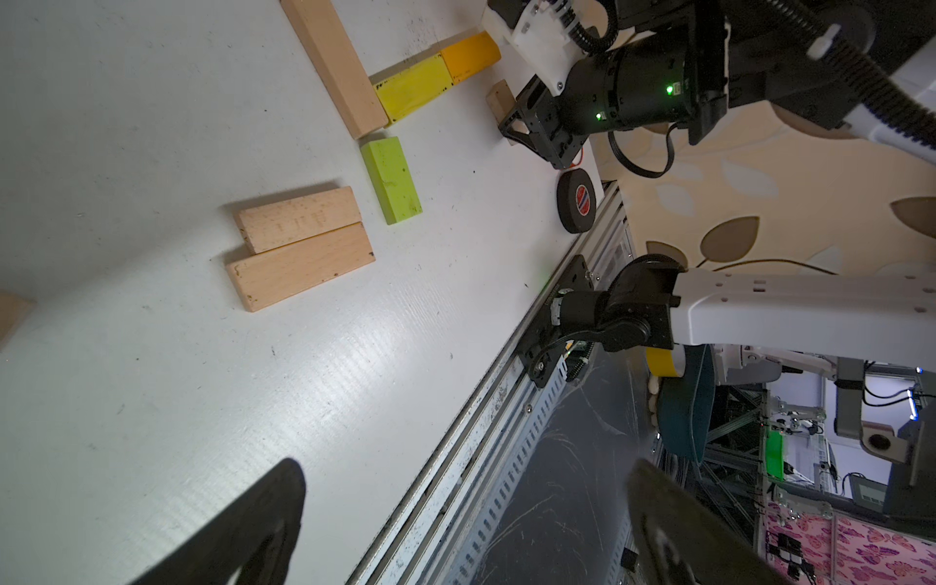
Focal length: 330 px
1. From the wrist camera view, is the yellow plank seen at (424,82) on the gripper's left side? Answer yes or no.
Yes.
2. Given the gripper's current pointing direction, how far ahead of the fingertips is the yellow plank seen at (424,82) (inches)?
10.6 inches.
